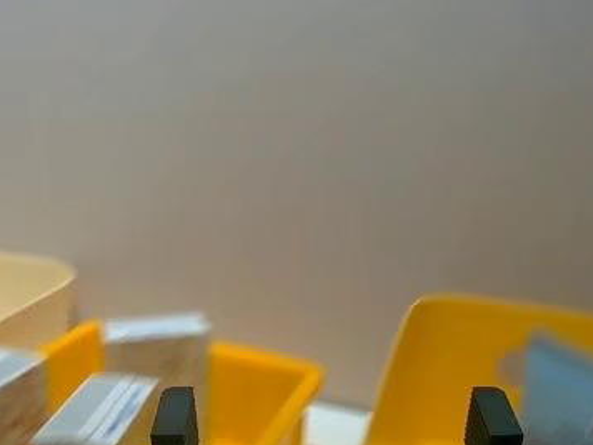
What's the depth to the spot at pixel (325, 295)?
The camera is 50.4 cm from the spot at pixel (325, 295).

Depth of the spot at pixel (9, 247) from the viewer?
The depth is 58.5 cm.

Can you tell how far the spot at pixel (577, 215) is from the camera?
Roughly 44.1 cm from the viewpoint.

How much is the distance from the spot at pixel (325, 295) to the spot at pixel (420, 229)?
9.0 cm

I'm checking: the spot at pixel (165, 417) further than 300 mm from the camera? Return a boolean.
false

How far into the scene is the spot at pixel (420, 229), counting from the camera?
Approximately 47.3 cm.

